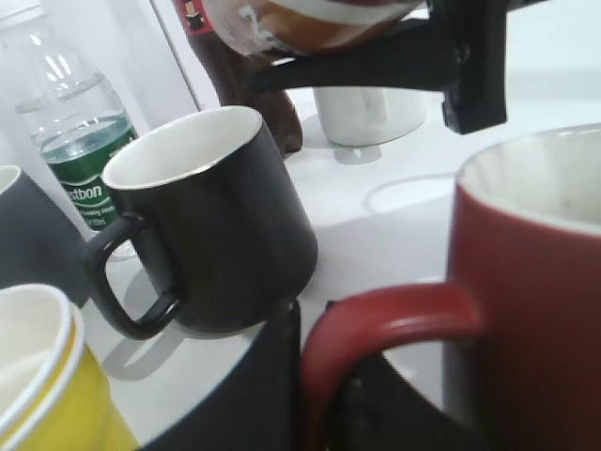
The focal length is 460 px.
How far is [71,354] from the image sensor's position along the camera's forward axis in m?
0.111

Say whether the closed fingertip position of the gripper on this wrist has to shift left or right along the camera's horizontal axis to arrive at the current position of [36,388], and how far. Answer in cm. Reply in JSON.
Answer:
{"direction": "left", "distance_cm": 5.9}

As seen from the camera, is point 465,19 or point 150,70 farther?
point 150,70

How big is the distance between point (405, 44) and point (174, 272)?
119mm

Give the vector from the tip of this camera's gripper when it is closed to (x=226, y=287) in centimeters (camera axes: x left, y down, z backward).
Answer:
(3.2, -0.1, -6.4)

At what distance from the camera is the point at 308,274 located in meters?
0.206

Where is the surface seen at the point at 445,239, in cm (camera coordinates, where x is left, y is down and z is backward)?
(-6.4, 1.3, -20.5)

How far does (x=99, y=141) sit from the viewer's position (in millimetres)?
233

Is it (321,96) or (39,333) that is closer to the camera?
(39,333)

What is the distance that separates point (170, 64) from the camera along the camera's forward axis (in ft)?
1.160

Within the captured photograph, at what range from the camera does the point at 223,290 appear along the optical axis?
185 mm

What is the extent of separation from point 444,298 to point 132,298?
0.632ft

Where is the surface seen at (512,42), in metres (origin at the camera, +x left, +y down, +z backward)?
(-0.169, -0.134, -0.372)

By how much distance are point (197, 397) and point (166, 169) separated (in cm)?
9.8

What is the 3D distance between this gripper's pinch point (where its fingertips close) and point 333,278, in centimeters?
8.6

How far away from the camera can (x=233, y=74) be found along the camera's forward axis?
27.4 cm

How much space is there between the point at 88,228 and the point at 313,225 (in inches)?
5.05

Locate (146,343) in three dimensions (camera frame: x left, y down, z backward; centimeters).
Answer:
(6.8, 5.9, -20.6)

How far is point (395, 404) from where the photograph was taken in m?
0.073

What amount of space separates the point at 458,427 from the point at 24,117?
23.8 centimetres

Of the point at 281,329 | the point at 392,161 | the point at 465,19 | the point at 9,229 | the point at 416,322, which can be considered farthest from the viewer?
the point at 392,161

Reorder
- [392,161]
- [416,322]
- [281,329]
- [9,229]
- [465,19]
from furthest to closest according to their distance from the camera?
[392,161] > [9,229] > [465,19] > [281,329] > [416,322]

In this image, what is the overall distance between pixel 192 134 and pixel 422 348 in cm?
13.5

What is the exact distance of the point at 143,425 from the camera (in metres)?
0.171

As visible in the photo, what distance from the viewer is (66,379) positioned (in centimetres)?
10.6

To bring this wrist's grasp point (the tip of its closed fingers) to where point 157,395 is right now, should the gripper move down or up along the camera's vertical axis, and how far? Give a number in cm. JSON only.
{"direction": "down", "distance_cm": 4.0}
